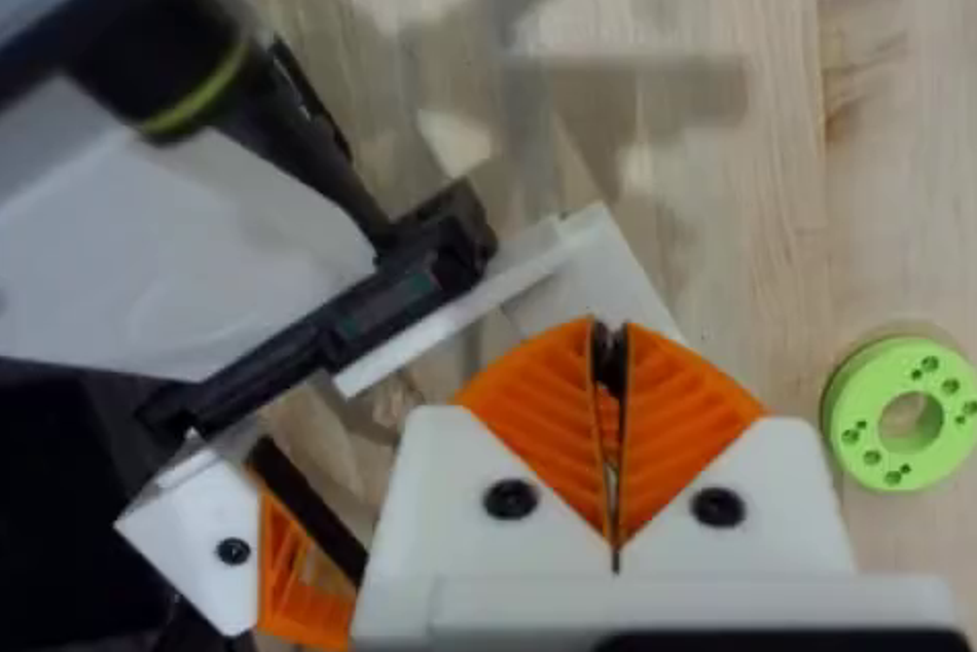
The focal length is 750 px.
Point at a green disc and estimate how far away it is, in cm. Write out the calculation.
Pixel: (908, 377)
Edge pixels: (834, 448), (976, 377)
Apparent span = √((976 − 834)² + (448 − 377)²) = 159 px
Real span ≈ 8.5 cm
Distance = focal length × real span / apparent span = 750 × 8.5 / 159 = 40.1 cm
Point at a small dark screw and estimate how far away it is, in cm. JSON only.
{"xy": [511, 500], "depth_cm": 12.6}
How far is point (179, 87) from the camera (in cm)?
9.1
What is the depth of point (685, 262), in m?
0.398
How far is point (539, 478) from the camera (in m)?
0.130
